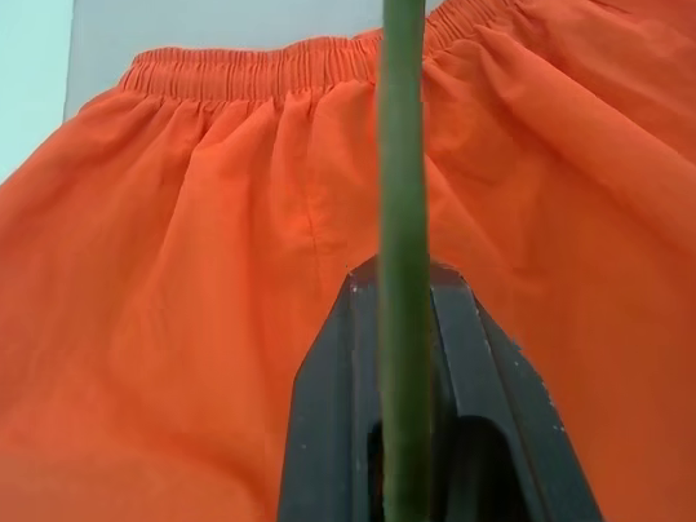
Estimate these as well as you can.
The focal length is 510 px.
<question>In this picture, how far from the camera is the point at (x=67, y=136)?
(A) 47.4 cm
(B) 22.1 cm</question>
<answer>(B) 22.1 cm</answer>
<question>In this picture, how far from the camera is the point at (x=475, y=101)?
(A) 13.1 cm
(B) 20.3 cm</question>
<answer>(B) 20.3 cm</answer>
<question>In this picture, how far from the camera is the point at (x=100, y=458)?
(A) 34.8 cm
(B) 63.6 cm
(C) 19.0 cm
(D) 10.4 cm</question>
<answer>(C) 19.0 cm</answer>
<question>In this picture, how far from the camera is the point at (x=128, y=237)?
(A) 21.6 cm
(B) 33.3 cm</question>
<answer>(A) 21.6 cm</answer>
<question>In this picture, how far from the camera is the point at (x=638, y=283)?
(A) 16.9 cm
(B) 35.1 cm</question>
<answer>(A) 16.9 cm</answer>
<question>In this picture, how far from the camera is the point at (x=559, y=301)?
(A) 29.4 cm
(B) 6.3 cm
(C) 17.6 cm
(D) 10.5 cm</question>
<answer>(C) 17.6 cm</answer>
